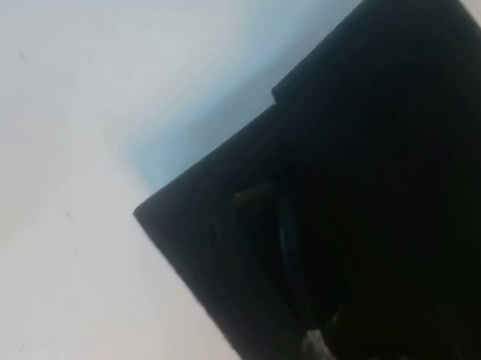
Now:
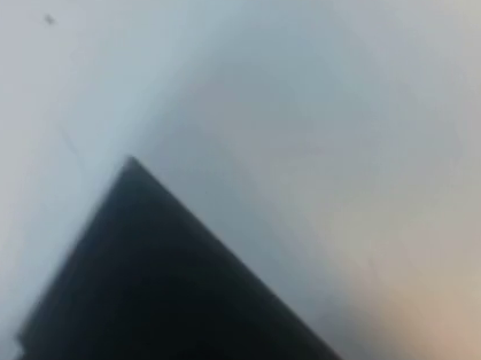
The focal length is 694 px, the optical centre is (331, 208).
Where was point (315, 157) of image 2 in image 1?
out of view
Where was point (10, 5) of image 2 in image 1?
out of view
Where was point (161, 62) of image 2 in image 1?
out of view
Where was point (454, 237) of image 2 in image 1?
out of view
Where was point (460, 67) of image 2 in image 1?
out of view
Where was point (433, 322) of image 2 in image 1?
out of view
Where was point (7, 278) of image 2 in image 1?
[211, 51]
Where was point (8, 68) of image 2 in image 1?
out of view
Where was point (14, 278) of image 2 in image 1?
[217, 52]
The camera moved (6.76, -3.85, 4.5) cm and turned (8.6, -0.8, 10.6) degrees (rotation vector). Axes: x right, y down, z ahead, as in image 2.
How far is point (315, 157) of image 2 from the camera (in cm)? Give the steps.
In image 1: out of view, so can't triangulate
Estimated depth ~ 25.2 cm
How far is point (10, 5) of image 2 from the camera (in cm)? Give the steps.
In image 1: out of view, so can't triangulate
Estimated depth ~ 28.7 cm
